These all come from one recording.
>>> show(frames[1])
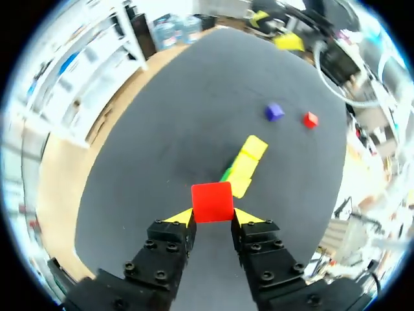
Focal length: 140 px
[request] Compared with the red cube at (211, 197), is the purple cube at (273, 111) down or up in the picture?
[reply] up
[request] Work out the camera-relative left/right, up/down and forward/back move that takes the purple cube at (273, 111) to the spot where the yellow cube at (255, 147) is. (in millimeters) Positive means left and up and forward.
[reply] [78, -93, -81]
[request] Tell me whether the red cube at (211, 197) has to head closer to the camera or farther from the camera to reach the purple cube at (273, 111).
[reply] farther
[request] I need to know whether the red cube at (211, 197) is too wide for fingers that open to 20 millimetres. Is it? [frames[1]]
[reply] Yes.
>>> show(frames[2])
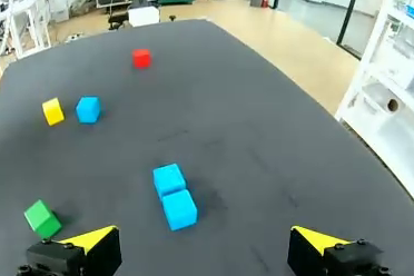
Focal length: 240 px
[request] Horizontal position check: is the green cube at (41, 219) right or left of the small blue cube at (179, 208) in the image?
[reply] left
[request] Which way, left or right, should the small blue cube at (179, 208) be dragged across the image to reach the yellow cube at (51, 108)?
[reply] left
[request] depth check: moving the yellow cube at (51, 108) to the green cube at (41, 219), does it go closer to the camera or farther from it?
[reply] closer
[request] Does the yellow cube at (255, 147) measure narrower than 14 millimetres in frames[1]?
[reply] No.
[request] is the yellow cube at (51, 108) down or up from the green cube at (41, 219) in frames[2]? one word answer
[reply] up
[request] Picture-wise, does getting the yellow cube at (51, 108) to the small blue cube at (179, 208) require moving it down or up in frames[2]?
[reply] down
